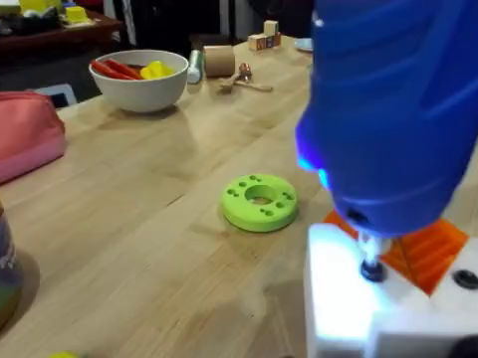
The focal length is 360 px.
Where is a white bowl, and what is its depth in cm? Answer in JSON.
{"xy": [146, 85], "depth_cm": 54.4}
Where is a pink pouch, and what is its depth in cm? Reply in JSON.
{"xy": [12, 129], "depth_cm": 43.9}
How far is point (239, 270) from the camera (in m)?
0.36
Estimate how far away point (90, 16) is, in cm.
147.7
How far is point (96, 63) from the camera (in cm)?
58.1
